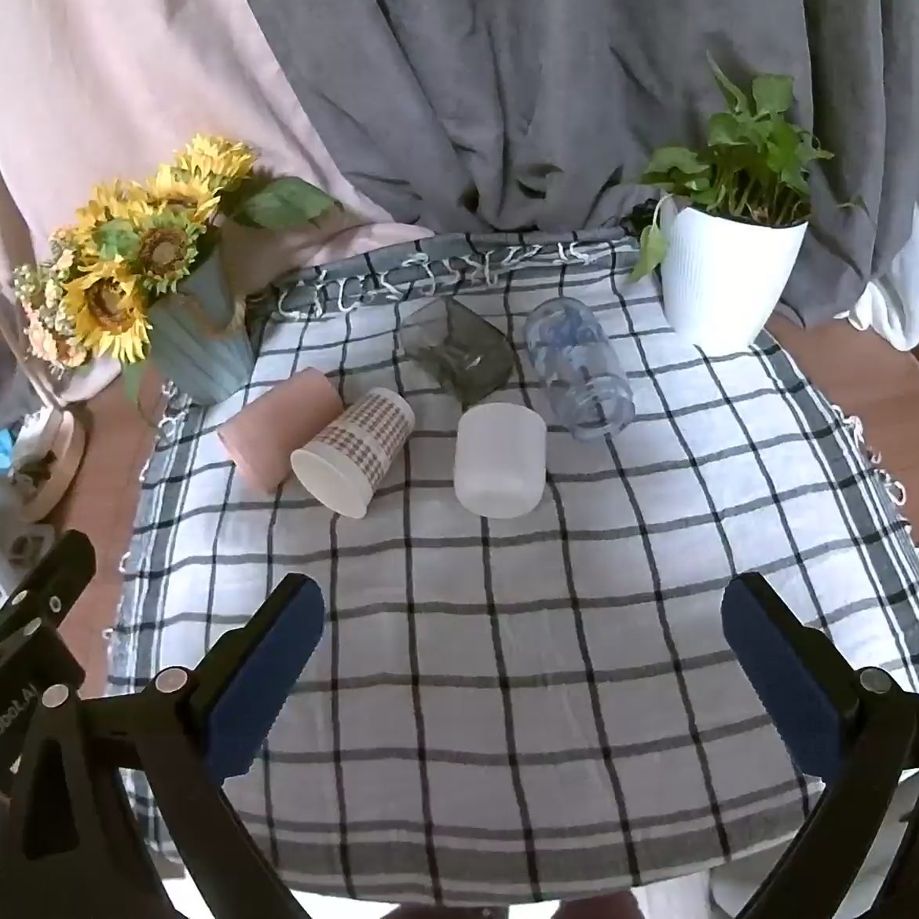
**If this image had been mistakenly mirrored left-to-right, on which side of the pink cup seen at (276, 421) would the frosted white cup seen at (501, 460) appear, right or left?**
Left

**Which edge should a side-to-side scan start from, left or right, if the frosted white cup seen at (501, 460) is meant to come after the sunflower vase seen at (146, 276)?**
Left

